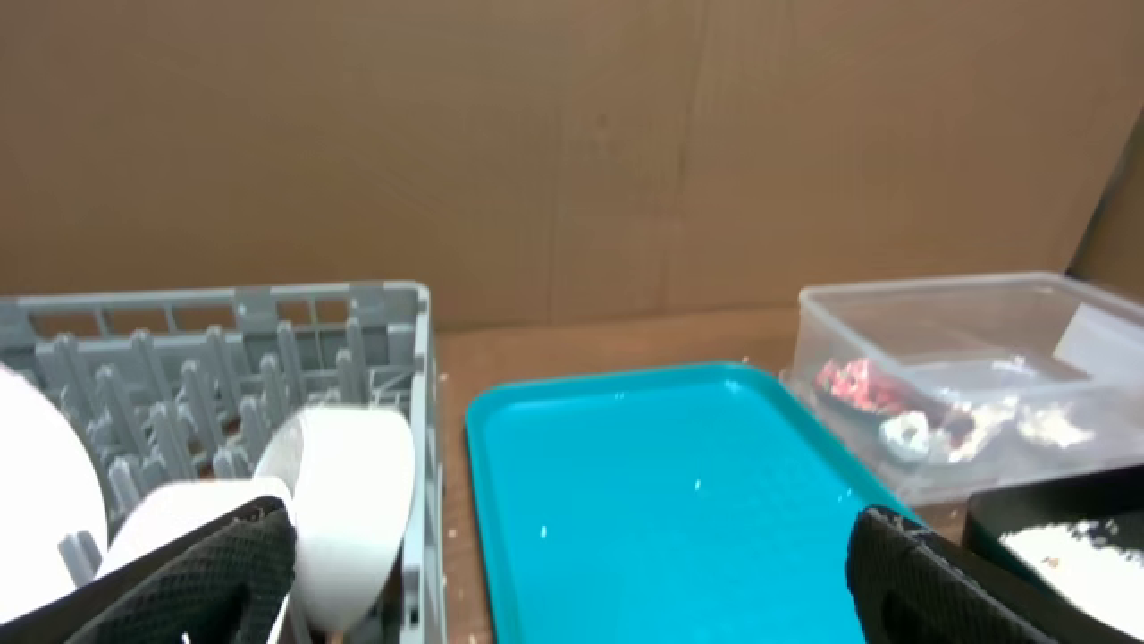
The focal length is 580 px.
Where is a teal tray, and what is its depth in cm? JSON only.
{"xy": [672, 492], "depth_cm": 44.3}
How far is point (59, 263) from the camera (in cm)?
53.8
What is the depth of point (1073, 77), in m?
0.714
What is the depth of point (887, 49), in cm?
63.6
